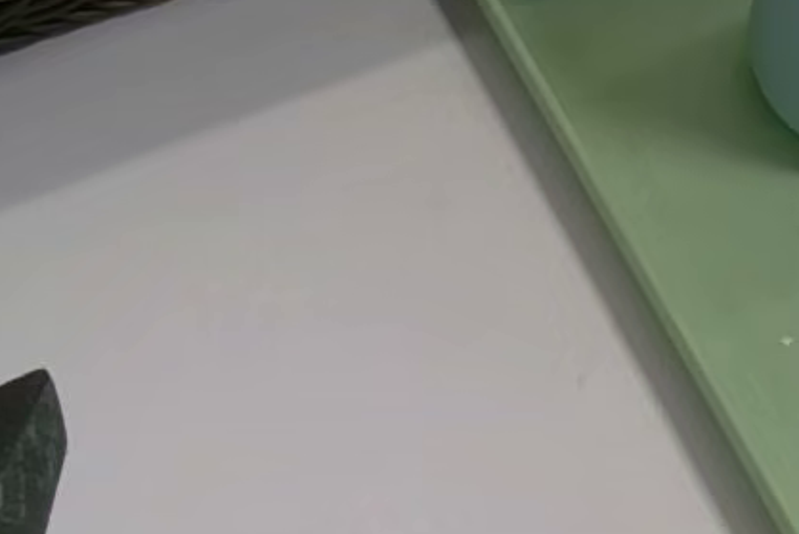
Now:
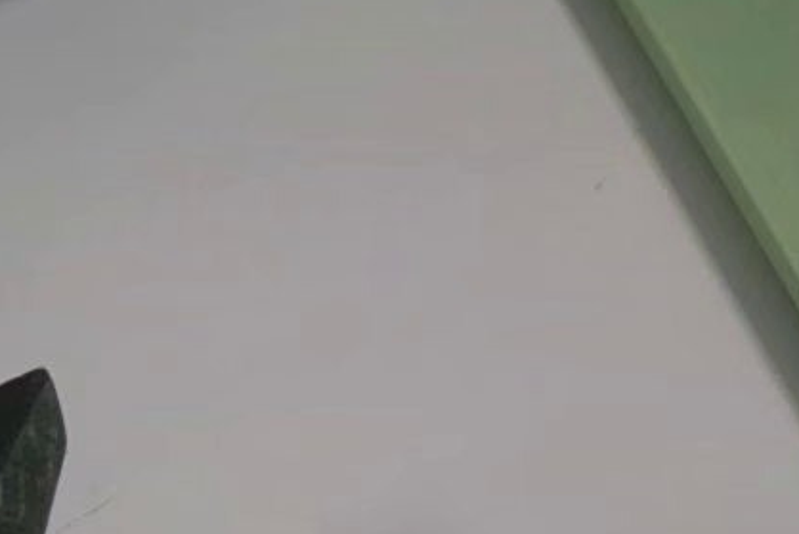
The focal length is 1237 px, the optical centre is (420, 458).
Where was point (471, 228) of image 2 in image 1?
[461, 417]
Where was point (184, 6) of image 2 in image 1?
[202, 205]
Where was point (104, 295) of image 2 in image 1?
[123, 475]
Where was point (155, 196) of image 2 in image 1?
[172, 382]
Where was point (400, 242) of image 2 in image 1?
[396, 429]
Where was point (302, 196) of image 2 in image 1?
[307, 384]
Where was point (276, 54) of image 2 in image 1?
[285, 251]
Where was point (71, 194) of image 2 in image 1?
[95, 379]
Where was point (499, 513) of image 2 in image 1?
out of view
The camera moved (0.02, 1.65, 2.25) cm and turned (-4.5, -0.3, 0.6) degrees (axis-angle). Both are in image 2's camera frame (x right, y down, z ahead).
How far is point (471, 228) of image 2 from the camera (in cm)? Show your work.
Same point in image 1: (461, 417)
Lens distortion: small
Without the rotation = (461, 417) rotated by (4.5, 0.3, -0.6) degrees = (467, 319)
Disparity in y = 319 − 228 = 91 px
Pixels from centre = 319 − 458 = -139 px
Depth = (focal length × move down − pixels from centre × move ahead) / disparity = (1237 × 1.65 − (-139) × 2.25) / 91 = (2041.05 − (-312.75)) / 91 = 2353.8 / 91 = 25.9 cm
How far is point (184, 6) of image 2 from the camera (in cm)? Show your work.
Same point in image 1: (202, 205)
Lens distortion: small
Without the rotation = (202, 205) rotated by (4.5, 0.3, -0.6) degrees = (201, 105)
Disparity in y = 105 − 6 = 99 px
Pixels from centre = 105 − 458 = -353 px
Depth = (focal length × move down − pixels from centre × move ahead) / disparity = (1237 × 1.65 − (-353) × 2.25) / 99 = (2041.05 − (-794.25)) / 99 = 2835.3 / 99 = 28.6 cm
